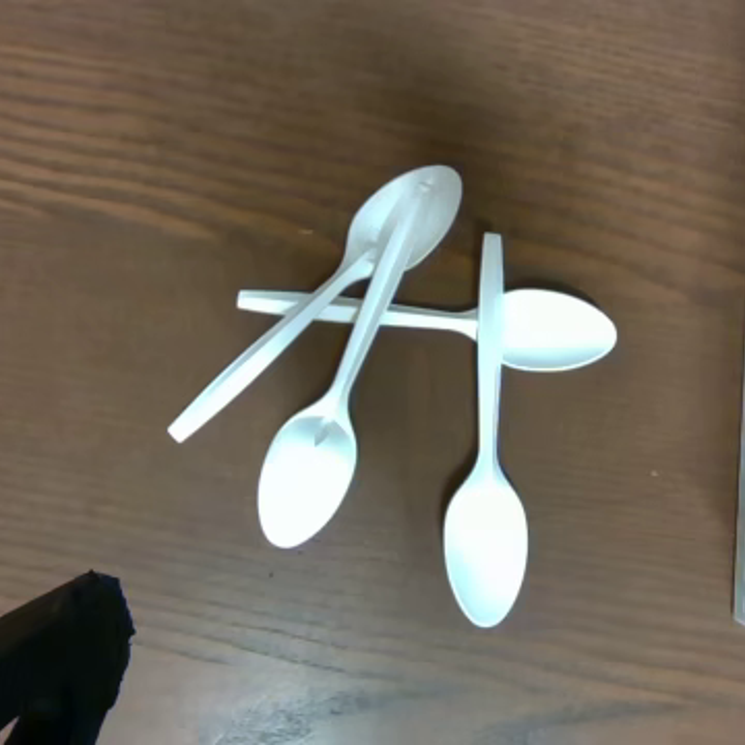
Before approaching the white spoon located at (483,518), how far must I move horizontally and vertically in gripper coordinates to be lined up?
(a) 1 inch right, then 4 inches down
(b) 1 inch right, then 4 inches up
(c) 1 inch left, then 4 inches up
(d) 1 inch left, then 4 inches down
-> (a) 1 inch right, then 4 inches down
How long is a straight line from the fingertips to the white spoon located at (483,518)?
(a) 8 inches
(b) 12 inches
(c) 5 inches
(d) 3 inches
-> (a) 8 inches
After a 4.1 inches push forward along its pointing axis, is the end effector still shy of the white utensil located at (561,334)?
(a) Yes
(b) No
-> (a) Yes
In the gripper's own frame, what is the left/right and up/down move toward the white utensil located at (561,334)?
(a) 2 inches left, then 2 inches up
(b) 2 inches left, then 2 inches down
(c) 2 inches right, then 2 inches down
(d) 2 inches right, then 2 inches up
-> (c) 2 inches right, then 2 inches down
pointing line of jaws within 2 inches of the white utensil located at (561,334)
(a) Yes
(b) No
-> (b) No
